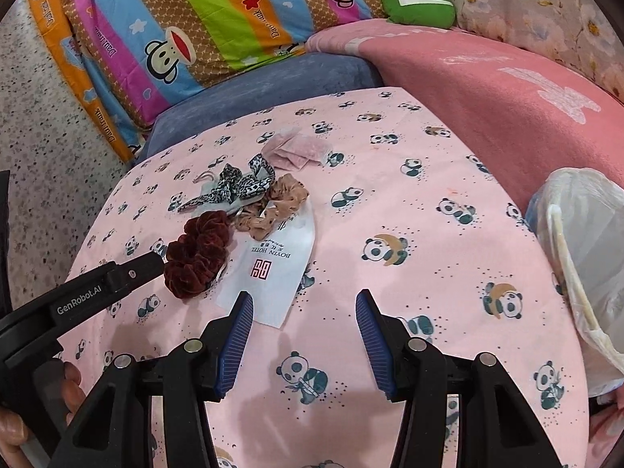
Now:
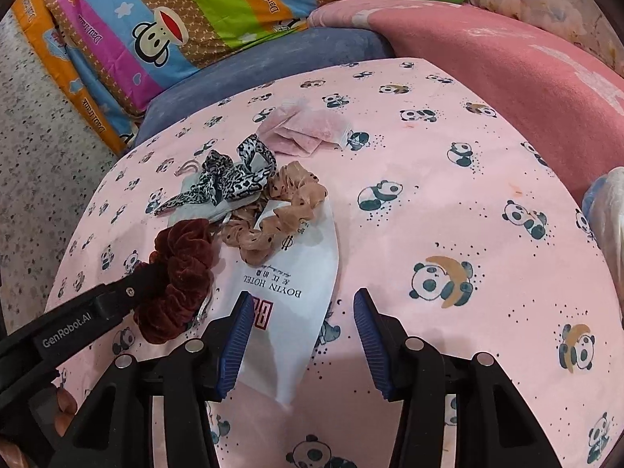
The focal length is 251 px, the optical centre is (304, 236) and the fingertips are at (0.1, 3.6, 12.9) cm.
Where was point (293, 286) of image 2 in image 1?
[285, 251]
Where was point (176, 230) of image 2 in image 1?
[203, 217]
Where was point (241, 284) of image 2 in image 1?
[250, 254]
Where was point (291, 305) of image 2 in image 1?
[283, 263]
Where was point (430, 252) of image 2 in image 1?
[378, 231]
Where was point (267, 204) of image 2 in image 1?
[268, 202]
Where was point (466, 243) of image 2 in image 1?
[404, 226]
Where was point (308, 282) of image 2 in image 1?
[294, 250]
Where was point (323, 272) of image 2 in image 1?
[304, 244]
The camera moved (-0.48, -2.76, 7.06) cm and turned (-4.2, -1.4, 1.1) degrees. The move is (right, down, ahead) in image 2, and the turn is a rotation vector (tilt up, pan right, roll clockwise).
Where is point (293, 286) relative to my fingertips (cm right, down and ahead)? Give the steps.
Match in image 1: (285, 251)
Lens distortion: small
With the camera's turn undone = (285, 251) rotated by (4.2, 1.4, -1.1) degrees = (291, 233)
Shift in y = 233 - 286 = -53 px
Pixels from centre = 233 - 236 = -3 px
Depth = (focal length * move down - pixels from centre * move ahead) / shift = (251 * (-2.76) - (-3) * 7.06) / (-53) = (-692.76 - (-21.18)) / (-53) = -671.58 / (-53) = 12.7 cm
Right of the camera = (x - centre x) * depth / focal length = (293 - 304) * 12.7 / 251 = -0.6 cm
Down from the camera = (y - centre y) * depth / focal length = (286 - 236) * 12.7 / 251 = 2.5 cm
From the fingertips = (right, down, depth) - fingertips = (-0.6, 2.5, 12.7) - (0.1, 3.6, 12.9) = (-0.7, -1.1, -0.2) cm
Would the fingertips close on that exact spot? maybe
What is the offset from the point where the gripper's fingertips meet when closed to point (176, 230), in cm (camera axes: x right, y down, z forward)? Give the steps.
Match in image 1: (203, 217)
Lens distortion: too large to triangulate
Estimated depth ≈ 14.9 cm
Right of the camera ≈ -8.4 cm
Down from the camera ≈ -0.4 cm
From the fingertips = (right, down, depth) - fingertips = (-8.4, -0.4, 14.9) - (0.1, 3.6, 12.9) = (-8.5, -4.0, 2.0) cm
Would the fingertips close on that exact spot? no
